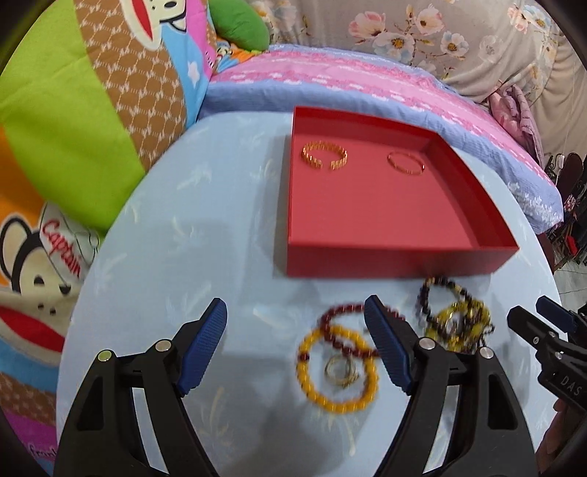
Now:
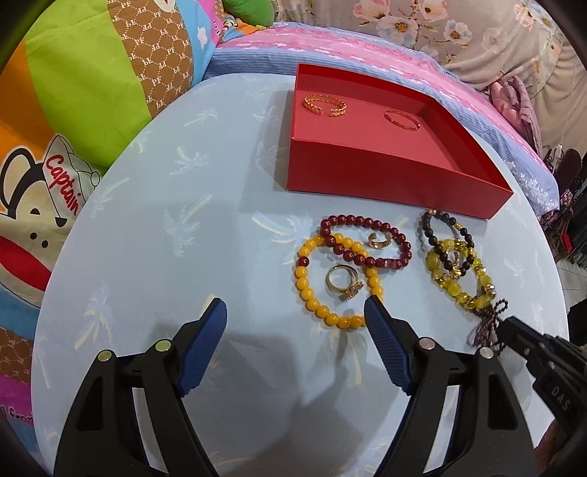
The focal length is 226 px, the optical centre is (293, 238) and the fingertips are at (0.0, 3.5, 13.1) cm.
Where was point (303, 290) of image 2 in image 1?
[304, 384]
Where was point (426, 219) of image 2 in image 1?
[425, 295]
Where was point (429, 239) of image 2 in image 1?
[426, 316]
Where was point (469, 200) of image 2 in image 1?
[472, 265]
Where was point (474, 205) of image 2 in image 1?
[477, 266]
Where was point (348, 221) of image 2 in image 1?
[347, 310]
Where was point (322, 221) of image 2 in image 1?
[322, 316]
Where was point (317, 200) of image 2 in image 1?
[316, 287]
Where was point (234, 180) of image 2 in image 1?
[233, 265]
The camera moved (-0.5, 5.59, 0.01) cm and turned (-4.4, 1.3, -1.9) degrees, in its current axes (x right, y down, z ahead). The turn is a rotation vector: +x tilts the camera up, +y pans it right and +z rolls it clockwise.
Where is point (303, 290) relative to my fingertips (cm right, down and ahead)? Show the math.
Match in image 1: (304, 384)
Lens distortion: too large to triangulate
Estimated depth: about 13.5 cm
Right of the camera = (x - centre x) * depth / focal length = (303 - 293) * 13.5 / 226 = 0.6 cm
Down from the camera = (y - centre y) * depth / focal length = (290 - 238) * 13.5 / 226 = 3.1 cm
Offset = (right, down, depth) - fingertips = (0.6, 3.1, 13.5) - (0.0, 3.5, 13.1) = (0.6, -0.4, 0.4) cm
Between the fingers? maybe
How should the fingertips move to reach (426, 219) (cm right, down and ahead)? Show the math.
Match in image 1: (425, 295)
Lens distortion: too large to triangulate
Estimated depth: about 17.1 cm
Right of the camera: about 11.6 cm
Down from the camera: about -1.6 cm
Offset = (right, down, depth) - fingertips = (11.6, -1.6, 17.1) - (0.0, 3.5, 13.1) = (11.6, -5.1, 4.0) cm
Between the fingers? no
